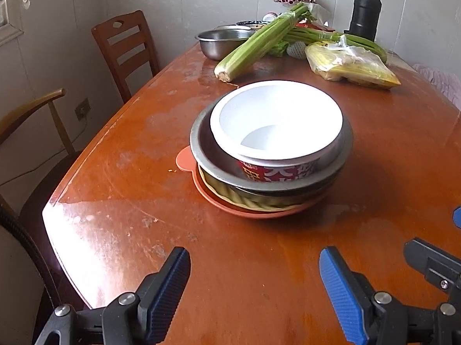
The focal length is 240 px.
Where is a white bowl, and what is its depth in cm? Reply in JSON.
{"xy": [273, 121], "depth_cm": 24.3}
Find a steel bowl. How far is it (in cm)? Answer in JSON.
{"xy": [217, 44], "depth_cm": 48.0}
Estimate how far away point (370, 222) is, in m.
0.223
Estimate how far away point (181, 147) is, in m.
0.289
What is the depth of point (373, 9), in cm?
57.5
